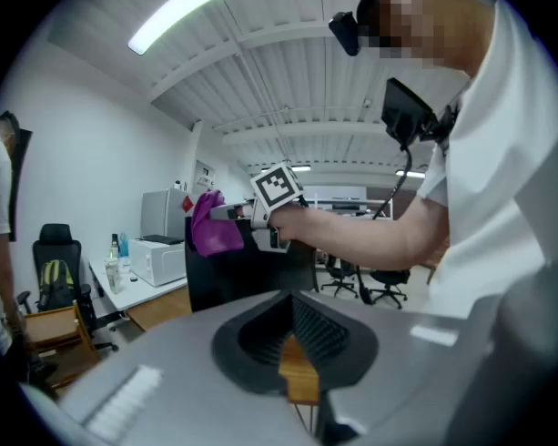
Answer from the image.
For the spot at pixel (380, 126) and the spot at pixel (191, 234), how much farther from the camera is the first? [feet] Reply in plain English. It's 4.2ft farther away.
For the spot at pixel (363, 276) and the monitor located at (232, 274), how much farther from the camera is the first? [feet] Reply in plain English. It's 7.4ft farther away.
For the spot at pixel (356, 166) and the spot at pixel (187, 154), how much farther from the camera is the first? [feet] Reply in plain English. It's 4.0ft farther away.
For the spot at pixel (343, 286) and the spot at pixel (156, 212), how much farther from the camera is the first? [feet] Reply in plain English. It's 2.9ft farther away.
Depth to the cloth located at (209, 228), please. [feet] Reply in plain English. 0.8ft from the camera.
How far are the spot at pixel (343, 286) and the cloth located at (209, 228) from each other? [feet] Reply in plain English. Roughly 7.8ft.
